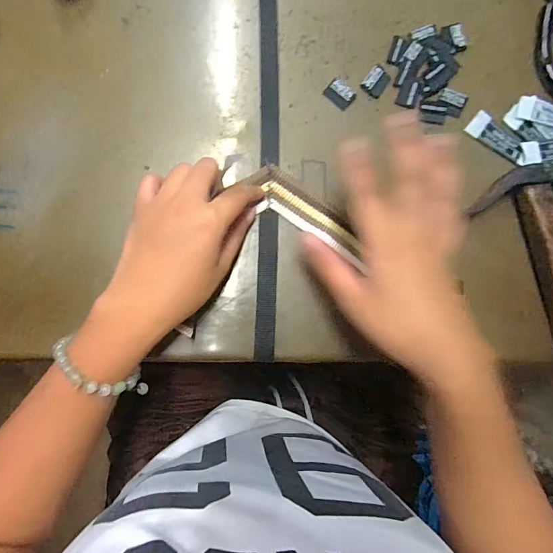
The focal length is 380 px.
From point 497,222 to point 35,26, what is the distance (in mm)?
462

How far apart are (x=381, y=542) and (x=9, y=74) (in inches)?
16.77

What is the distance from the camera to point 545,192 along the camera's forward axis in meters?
0.325

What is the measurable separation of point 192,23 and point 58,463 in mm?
364

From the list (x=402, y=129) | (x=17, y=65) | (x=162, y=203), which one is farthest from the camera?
(x=17, y=65)

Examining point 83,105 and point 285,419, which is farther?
point 285,419

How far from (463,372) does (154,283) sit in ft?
0.647

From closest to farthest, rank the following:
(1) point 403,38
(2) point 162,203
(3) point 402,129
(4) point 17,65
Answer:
(2) point 162,203
(3) point 402,129
(4) point 17,65
(1) point 403,38

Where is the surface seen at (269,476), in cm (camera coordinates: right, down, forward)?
(-0.6, 13.8, 25.6)

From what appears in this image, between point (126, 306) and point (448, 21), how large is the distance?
1.209 ft

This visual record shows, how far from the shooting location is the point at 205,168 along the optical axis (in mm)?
262

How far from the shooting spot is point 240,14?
330mm

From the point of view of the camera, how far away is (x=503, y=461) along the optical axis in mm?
265

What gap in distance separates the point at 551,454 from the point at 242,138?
0.649 meters

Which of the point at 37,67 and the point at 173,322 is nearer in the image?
the point at 173,322

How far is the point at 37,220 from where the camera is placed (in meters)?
0.289

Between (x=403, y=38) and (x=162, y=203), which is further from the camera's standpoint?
(x=403, y=38)

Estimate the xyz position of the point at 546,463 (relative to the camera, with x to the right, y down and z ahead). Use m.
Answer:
(0.412, 0.290, 0.613)

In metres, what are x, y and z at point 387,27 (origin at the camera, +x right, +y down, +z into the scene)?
(0.095, -0.218, 0.346)

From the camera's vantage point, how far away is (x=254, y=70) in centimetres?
32.8

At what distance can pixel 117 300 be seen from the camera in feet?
0.767

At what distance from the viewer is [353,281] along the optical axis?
0.252m

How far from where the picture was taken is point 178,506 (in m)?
0.209
